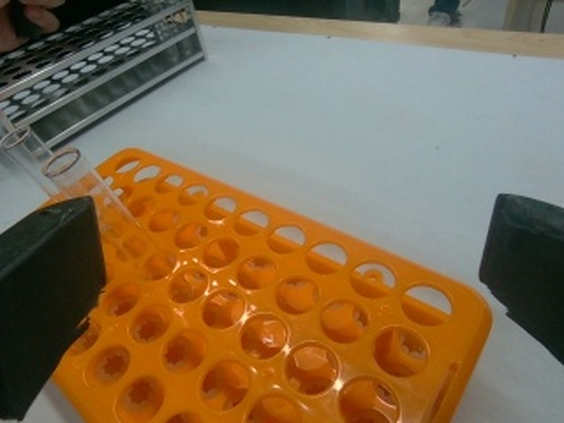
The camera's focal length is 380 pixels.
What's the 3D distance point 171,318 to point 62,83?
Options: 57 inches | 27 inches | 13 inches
13 inches
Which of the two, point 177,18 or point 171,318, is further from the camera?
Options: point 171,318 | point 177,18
point 177,18
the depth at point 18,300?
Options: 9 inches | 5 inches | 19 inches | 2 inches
2 inches
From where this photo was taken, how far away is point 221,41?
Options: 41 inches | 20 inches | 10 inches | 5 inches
20 inches
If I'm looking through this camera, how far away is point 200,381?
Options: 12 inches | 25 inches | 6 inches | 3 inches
6 inches
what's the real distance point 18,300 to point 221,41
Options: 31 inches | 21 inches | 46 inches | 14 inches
21 inches
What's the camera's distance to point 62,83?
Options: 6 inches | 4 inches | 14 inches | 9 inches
14 inches
